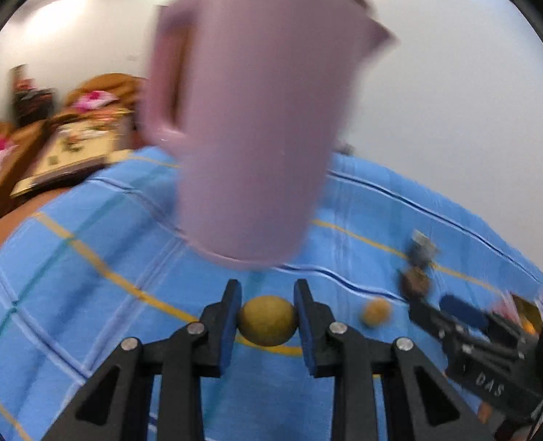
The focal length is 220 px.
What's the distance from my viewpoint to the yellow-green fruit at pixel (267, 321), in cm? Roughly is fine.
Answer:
9 centimeters.
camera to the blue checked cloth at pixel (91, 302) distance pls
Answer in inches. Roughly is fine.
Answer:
4 inches.
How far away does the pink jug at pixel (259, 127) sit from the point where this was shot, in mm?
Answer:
130 millimeters.
